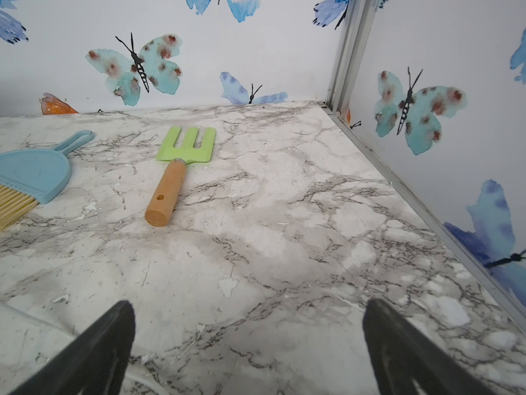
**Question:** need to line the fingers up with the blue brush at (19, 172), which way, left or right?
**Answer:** left

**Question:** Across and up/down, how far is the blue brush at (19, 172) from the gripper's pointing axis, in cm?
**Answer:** 25.9 to the left, 3.1 down

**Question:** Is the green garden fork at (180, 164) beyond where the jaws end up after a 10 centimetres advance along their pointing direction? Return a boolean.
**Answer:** True

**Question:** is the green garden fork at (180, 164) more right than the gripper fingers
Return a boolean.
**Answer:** False

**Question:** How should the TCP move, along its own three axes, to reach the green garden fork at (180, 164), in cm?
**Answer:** 7.5 to the left, 2.4 down, 19.2 forward

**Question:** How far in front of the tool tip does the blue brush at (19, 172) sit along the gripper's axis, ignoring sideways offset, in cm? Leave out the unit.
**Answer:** 18.6

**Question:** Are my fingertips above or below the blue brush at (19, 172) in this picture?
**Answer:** Below

